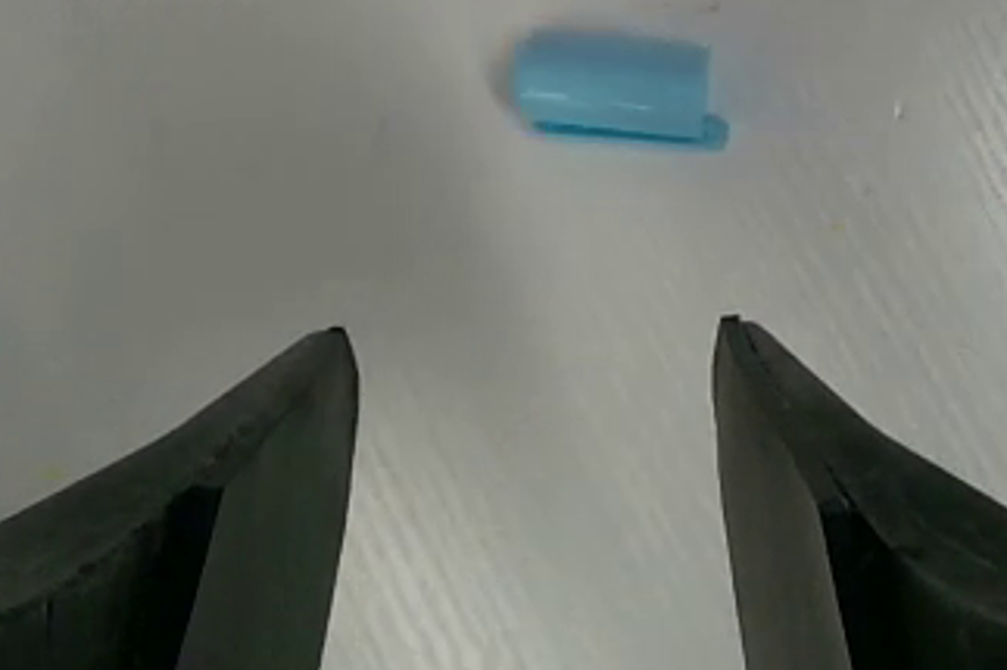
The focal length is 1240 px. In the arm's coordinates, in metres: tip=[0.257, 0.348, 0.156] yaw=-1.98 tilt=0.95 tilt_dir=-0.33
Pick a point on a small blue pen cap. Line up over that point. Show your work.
Small blue pen cap: pixel (581, 85)
Where the gripper would land: (620, 316)
Gap right in the image ≈ -0.005 m
Gap up in the image ≈ 0.047 m
Image right, in the arm's axes = (cos(yaw), sin(yaw)) = (cos(-1.98), sin(-1.98)) = (-0.398, -0.917)
Image up, in the arm's axes = (-sin(yaw), cos(yaw)) = (0.917, -0.398)
Move = gap right · image right + gap up · image up = -0.005 · (-0.398, -0.917) + 0.047 · (0.917, -0.398) = (0.045, -0.014) m
New position = tip + move = (0.257, 0.348) + (0.045, -0.014) = (0.302, 0.334) m
Distance to move = √(0.045² + (-0.014)²) = 0.047 m
Lined up already (within 0.02 m)? 0.047 ≥ 0.02, so no
